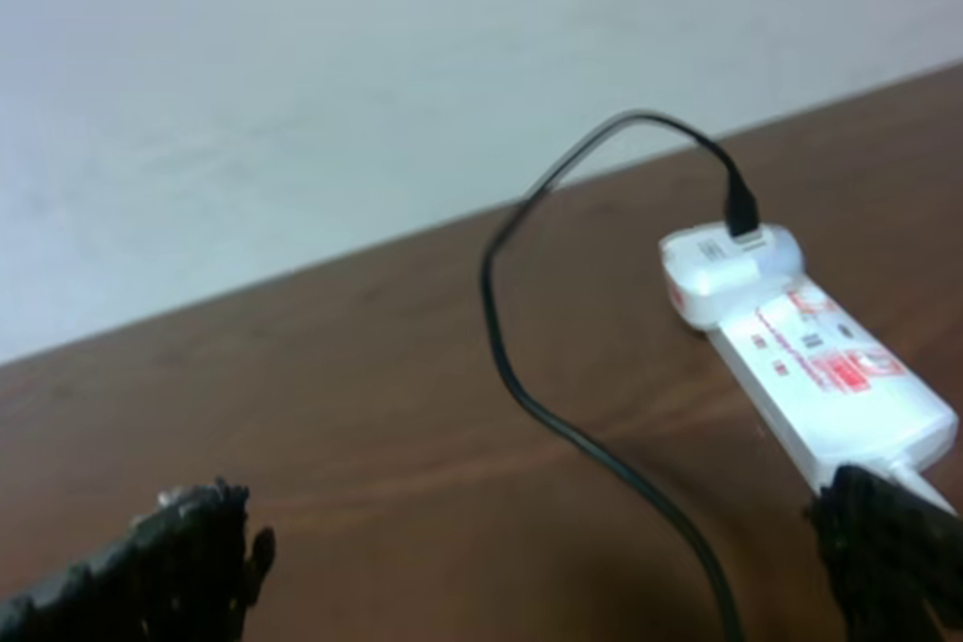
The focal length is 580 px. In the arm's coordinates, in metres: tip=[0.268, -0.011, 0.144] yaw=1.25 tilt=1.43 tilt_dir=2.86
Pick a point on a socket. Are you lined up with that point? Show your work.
Socket: pixel (837, 364)
Going straight down, the gripper lands: below the picture
Error right in the picture ≈ 0.120 m
Error up in the picture ≈ 0.158 m
Picture right, in the arm's axes = (cos(yaw), sin(yaw)) = (cos(1.25), sin(1.25)) = (0.315, 0.949)
Picture up, in the arm's axes = (-sin(yaw), cos(yaw)) = (-0.949, 0.315)
Move = error right · picture right + error up · picture up = 0.120 · (0.315, 0.949) + 0.158 · (-0.949, 0.315) = (-0.112, 0.164) m
Target = tip + move = (0.268, -0.011) + (-0.112, 0.164) = (0.156, 0.153) m
Distance to move = √((-0.112)² + 0.164²) = 0.199 m
Lined up (within 0.02 m)? 0.199 ≥ 0.02, so no
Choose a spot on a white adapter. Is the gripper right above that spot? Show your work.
White adapter: pixel (724, 279)
Going straight down, the gripper lands: below the picture
Error right in the picture ≈ 0.085 m
Error up in the picture ≈ 0.208 m
Picture right, in the arm's axes = (cos(yaw), sin(yaw)) = (cos(1.25), sin(1.25)) = (0.315, 0.949)
Picture up, in the arm's axes = (-sin(yaw), cos(yaw)) = (-0.949, 0.315)
Move = error right · picture right + error up · picture up = 0.085 · (0.315, 0.949) + 0.208 · (-0.949, 0.315) = (-0.171, 0.146) m
Target = tip + move = (0.268, -0.011) + (-0.171, 0.146) = (0.097, 0.135) m
Distance to move = √((-0.171)² + 0.146²) = 0.225 m
Lined up (within 0.02 m)? 0.225 ≥ 0.02, so no
